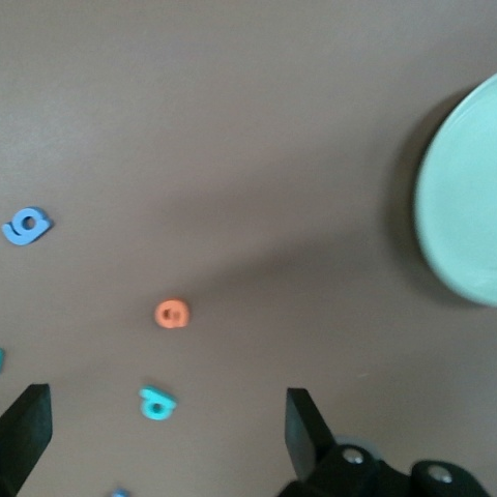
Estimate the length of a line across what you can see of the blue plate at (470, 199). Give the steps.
Real span ≈ 16.8 cm
Edges: (471, 92), (471, 299)
Span in the image = 299 - 92 = 207 px
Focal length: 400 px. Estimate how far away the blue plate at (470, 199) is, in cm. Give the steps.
Distance = focal length × real span / span in the image = 400 × 16.8 / 207 = 32.5 cm
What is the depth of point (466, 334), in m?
0.372
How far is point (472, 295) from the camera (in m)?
0.338
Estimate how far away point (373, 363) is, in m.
0.372
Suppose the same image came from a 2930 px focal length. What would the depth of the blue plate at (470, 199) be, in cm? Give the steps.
Distance = focal length × real span / span in the image = 2930 × 16.8 / 207 = 237.8 cm
